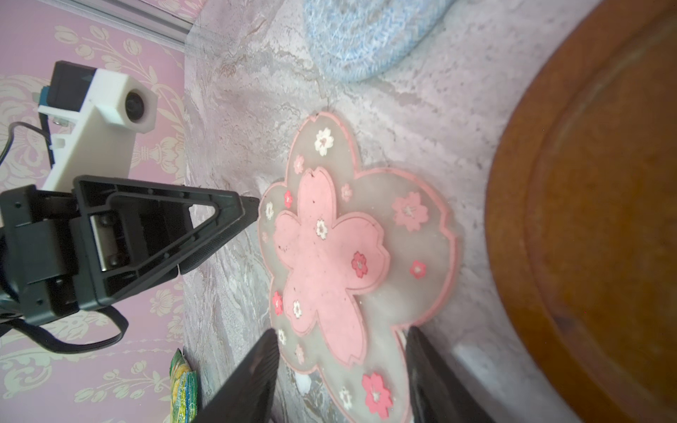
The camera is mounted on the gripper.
Q: In this camera frame, is the pink flower-shaped coaster at pixel (358, 240) above or below where the gripper is pointing, i.e. should it move up or down?
A: up
Q: The grey-blue coaster at pixel (360, 34): offset from the fingertips, in the hand frame (centimetres)?
A: 1.1 to the right, 10.4 up, 6.4 forward
Q: State the lateral offset of the pink flower-shaped coaster at pixel (358, 240) with respect to the gripper tips. In centimetres, please.
A: 1.0 to the right
Q: What is the remaining forward travel for the fingers to reach the pink flower-shaped coaster at pixel (358, 240) (centimetres)?
A: 3.6
